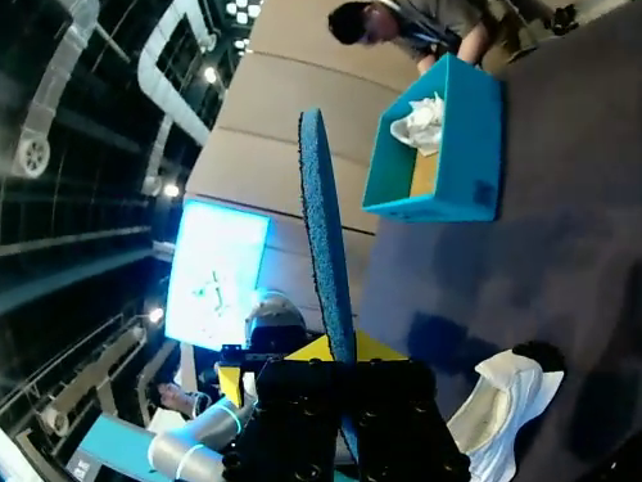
Input: Which of point [225, 279] and point [186, 166] is the camera farther from?
Output: point [186, 166]
Input: What's the z-distance of point [191, 124] from the camera?
Output: around 15.8 ft
Input: How much distance lies between point [225, 279] and point [195, 85], point to point?
Output: around 16.2 ft
Input: whether point [195, 85] is farther from the viewer than point [371, 224]
(Y/N)
Output: Y
Input: Less than 1 ft from the camera: is that where point [384, 27] is? (Y/N)
Output: N
Input: Depth estimate for point [347, 202], please.
Output: around 6.9 ft
